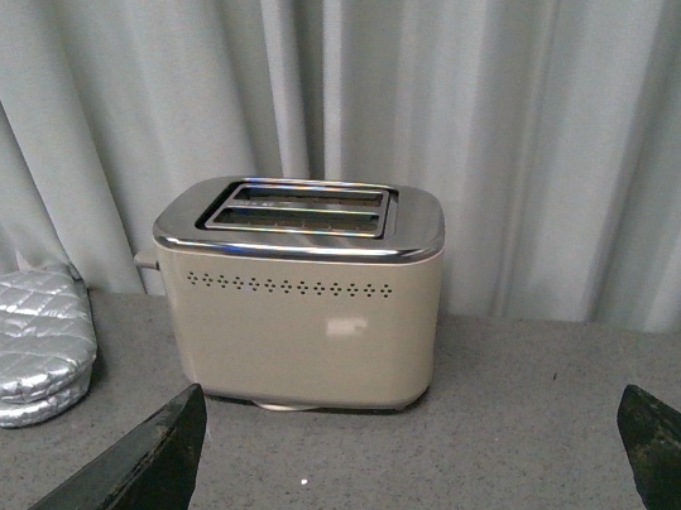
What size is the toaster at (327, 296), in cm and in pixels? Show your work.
Physical size ≈ 23.2 cm
Endpoints: (165, 286), (437, 303)
Size in pixels = √((437 − 165)² + (303 − 286)²) = 273 px
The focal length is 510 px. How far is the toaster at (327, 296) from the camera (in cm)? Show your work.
Depth = focal length × physical size / size in pixels = 510 × 23.2 / 273 = 43.3 cm
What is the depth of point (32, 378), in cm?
46.0
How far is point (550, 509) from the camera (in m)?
0.40
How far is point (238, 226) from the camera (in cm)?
41.5
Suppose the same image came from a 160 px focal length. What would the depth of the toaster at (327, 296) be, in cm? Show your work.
Depth = focal length × physical size / size in pixels = 160 × 23.2 / 273 = 13.6 cm
